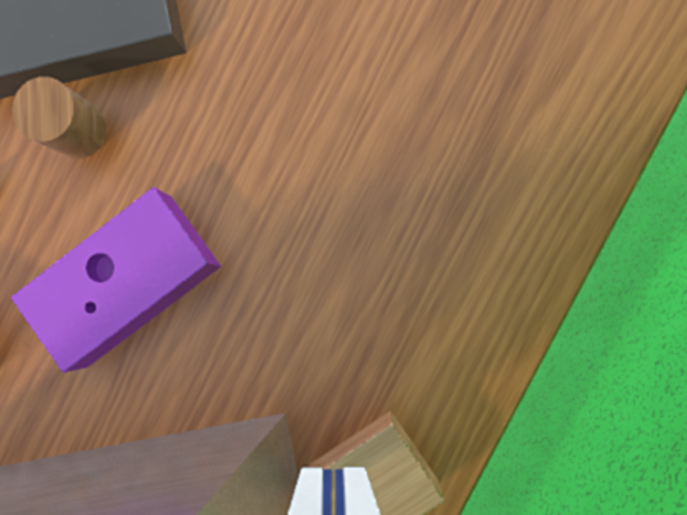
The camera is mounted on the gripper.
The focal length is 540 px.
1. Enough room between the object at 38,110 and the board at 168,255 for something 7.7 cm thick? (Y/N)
N
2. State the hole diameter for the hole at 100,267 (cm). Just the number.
1.3
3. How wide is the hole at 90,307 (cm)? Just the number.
0.5
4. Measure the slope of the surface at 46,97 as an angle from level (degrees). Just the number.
0
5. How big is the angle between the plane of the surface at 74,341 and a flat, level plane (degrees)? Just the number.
0
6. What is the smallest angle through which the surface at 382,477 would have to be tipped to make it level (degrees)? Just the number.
0
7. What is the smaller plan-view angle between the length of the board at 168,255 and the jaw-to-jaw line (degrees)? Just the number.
35
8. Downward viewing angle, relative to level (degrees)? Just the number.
84
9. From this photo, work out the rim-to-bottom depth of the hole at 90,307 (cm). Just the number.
0.7
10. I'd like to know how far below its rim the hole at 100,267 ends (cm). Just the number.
0.9
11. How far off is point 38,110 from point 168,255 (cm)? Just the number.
8.0
